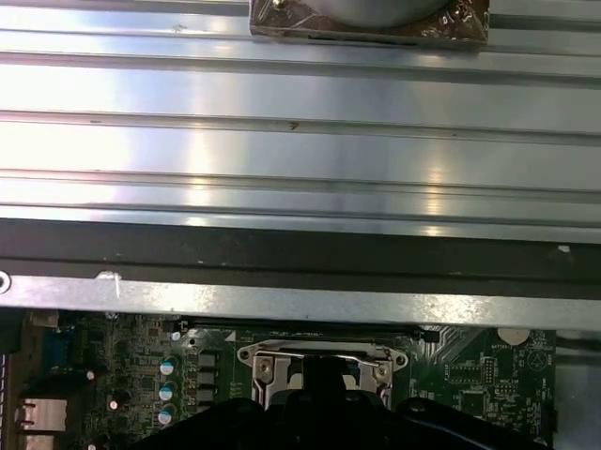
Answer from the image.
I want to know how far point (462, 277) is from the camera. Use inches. 3.0
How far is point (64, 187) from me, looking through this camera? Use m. 0.256
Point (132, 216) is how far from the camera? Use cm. 25.8
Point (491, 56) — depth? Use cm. 25.7
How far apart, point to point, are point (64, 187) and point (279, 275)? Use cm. 24.2
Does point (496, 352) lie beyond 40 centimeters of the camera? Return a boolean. false
